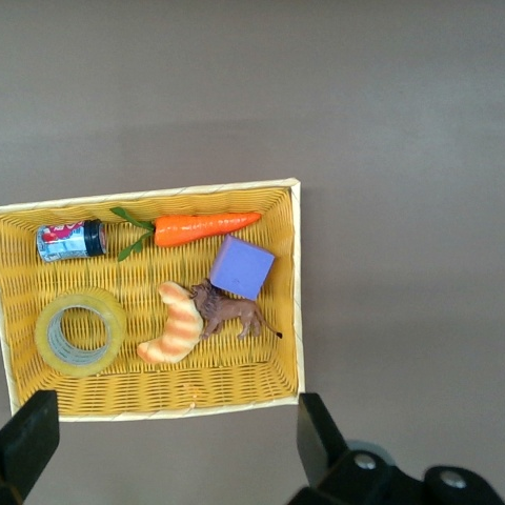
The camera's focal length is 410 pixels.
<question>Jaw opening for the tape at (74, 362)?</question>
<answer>About 114 millimetres</answer>
